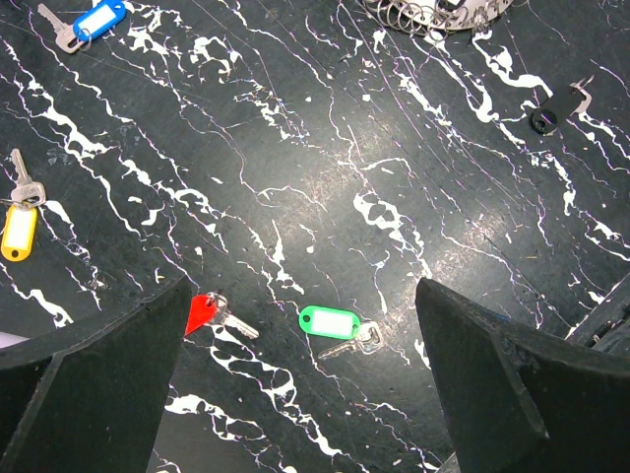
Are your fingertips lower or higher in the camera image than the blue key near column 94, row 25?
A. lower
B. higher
A

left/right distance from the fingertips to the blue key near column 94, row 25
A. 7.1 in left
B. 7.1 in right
A

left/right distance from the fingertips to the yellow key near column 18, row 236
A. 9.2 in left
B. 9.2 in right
A

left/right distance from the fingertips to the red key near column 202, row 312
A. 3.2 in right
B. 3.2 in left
B

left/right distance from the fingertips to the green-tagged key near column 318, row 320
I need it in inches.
0.4 in right

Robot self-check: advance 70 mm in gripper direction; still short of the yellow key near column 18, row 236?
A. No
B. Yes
B

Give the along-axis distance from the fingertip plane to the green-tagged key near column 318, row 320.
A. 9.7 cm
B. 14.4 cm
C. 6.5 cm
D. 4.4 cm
C

